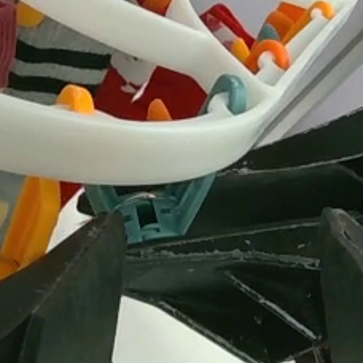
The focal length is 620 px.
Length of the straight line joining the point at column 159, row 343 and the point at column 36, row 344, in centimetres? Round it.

approximately 57 cm

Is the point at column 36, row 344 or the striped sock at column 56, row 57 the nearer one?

the point at column 36, row 344

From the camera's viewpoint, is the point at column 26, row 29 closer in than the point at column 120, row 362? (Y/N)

Y

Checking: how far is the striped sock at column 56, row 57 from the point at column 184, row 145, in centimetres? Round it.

approximately 20 cm

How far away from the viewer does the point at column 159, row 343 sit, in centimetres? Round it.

approximately 64 cm

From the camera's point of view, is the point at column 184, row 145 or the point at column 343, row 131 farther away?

the point at column 343, row 131

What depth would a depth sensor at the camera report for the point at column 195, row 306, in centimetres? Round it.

approximately 19 cm

